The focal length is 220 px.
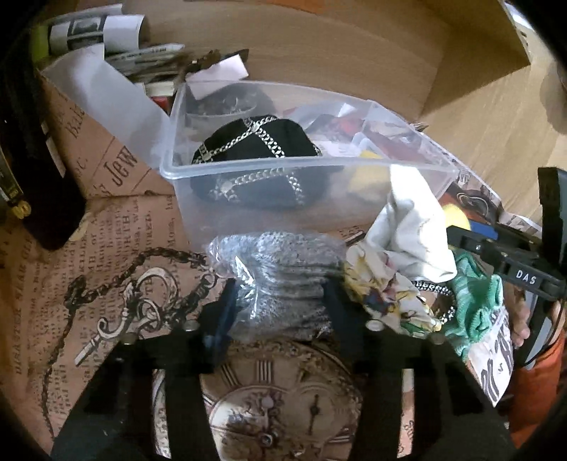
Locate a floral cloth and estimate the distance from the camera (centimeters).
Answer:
(389, 301), 10.1 centimeters

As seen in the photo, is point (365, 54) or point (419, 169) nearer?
point (419, 169)

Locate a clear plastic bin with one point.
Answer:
[198, 170]

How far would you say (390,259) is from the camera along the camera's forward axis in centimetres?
13.2

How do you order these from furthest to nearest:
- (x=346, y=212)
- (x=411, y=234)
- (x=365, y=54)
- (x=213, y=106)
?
1. (x=365, y=54)
2. (x=213, y=106)
3. (x=346, y=212)
4. (x=411, y=234)

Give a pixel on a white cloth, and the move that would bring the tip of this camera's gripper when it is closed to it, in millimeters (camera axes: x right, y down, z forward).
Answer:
(411,227), offset (83, -36, -7)

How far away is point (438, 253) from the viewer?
119 millimetres

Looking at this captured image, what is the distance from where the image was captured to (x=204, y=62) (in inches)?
7.25

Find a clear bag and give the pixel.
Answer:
(283, 269)

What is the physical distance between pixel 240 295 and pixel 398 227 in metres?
0.106

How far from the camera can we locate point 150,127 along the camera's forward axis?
17.1cm

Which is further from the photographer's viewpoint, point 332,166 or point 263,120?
point 263,120

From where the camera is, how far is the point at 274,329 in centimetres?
10.8

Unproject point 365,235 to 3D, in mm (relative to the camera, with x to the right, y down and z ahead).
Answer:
(70, 6, 177)

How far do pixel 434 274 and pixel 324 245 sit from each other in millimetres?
87

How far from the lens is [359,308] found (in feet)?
0.274

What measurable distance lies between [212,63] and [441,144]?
0.476 m

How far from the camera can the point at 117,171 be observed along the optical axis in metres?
0.132

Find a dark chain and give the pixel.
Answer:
(74, 294)

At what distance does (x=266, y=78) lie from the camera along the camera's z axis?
11.24 inches

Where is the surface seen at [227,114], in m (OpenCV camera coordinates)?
(-0.065, -0.134, 0.223)

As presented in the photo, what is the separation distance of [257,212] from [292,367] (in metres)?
0.090
